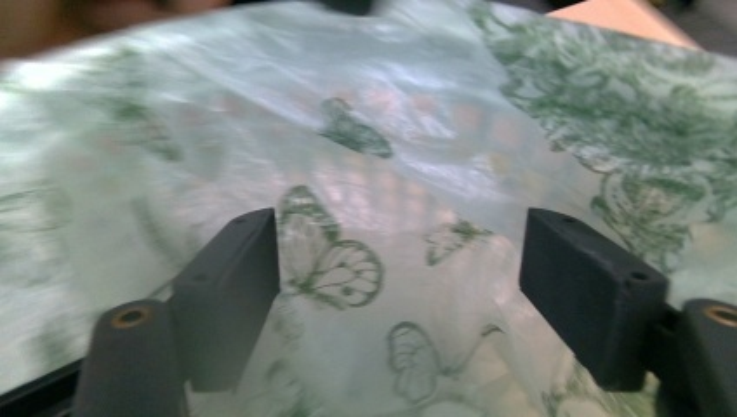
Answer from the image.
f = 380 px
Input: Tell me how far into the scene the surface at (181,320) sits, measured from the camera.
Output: Looking through the camera, the surface at (181,320) is about 6.4 cm away.
